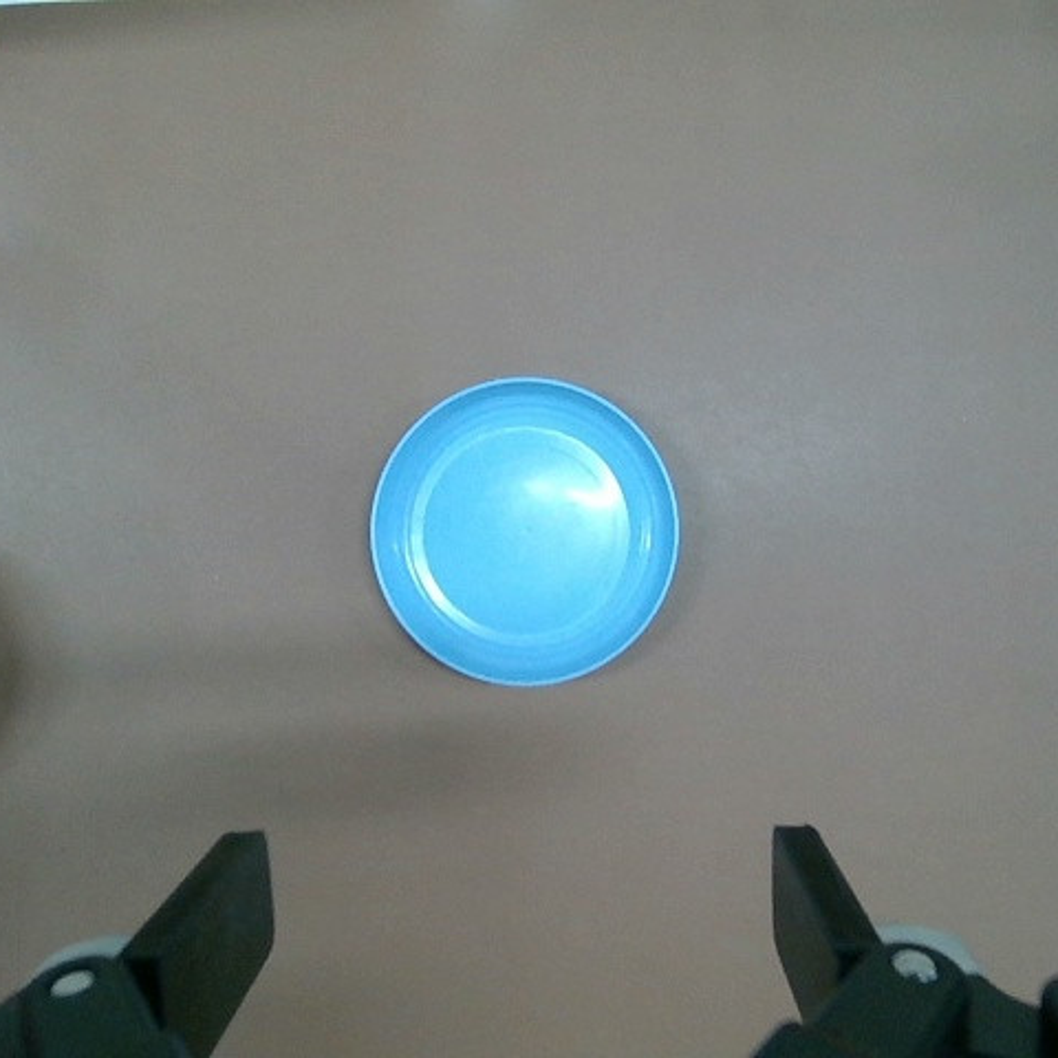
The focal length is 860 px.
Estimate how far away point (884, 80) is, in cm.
56.9
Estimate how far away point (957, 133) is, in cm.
57.1
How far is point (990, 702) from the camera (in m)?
0.575
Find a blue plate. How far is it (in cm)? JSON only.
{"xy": [525, 523], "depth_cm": 56.7}
